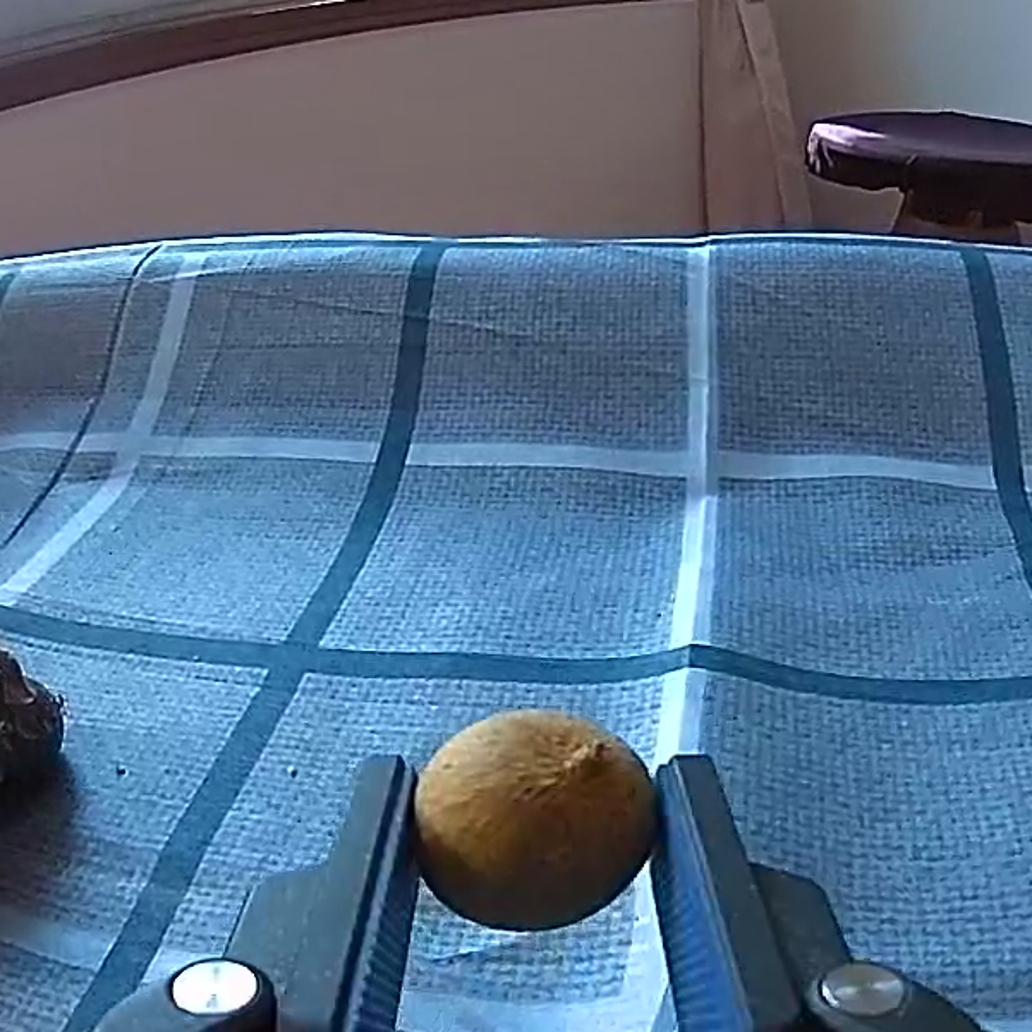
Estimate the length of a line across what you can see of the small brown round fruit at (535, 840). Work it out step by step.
Actual size ~ 2.4 cm
Edge pixels: (535, 711), (535, 929)
Apparent size = 929 - 711 = 218 px
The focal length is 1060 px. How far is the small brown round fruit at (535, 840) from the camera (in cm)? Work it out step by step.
Depth = focal length * actual size / apparent size = 1060 * 2.4 / 218 = 11.7 cm
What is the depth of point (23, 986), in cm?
18.1
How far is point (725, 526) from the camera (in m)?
0.32
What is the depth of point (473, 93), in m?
1.76
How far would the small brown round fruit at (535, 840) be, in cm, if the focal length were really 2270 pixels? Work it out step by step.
Depth = focal length * actual size / apparent size = 2270 * 2.4 / 218 = 25.0 cm
